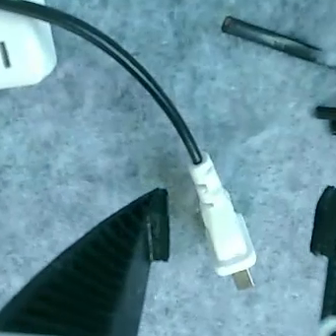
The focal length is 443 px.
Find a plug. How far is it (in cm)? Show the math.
Position in the image: (220, 229)
Endpoints: (207, 154), (238, 272)
Apparent span = sqrt((238 - 207)^2 + (272 - 154)^2) = 122 px
Physical span ≈ 4.0 cm
Distance from the camera = focal length * physical span / apparent span = 443 * 4.0 / 122 = 14.5 cm
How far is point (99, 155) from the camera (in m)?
0.149
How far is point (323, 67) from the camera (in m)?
0.152
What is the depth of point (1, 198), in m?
0.148
